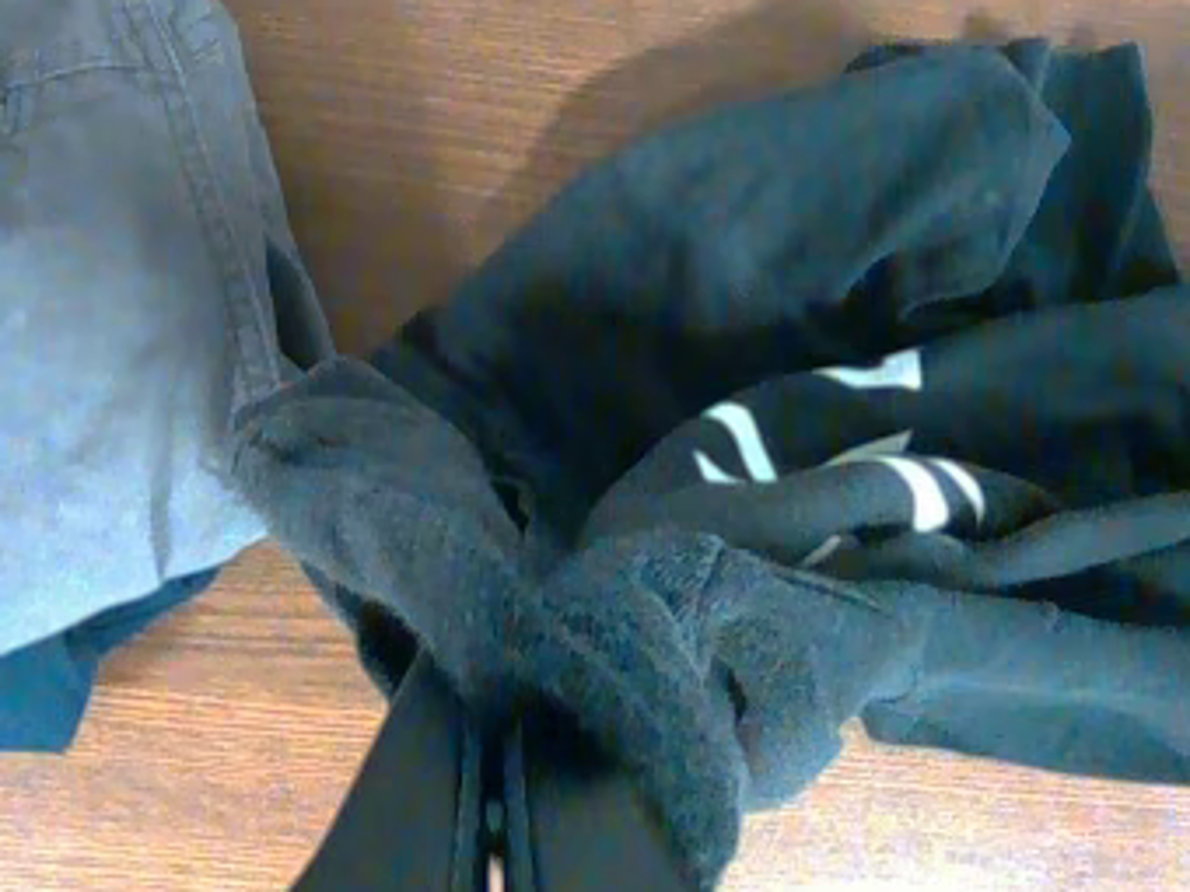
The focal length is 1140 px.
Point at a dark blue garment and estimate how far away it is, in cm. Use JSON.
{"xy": [8, 704], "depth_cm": 32.0}
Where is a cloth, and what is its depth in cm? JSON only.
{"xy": [1013, 498], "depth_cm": 35.2}
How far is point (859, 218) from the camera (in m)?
0.379
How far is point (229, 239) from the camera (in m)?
0.321
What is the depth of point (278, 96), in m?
0.411
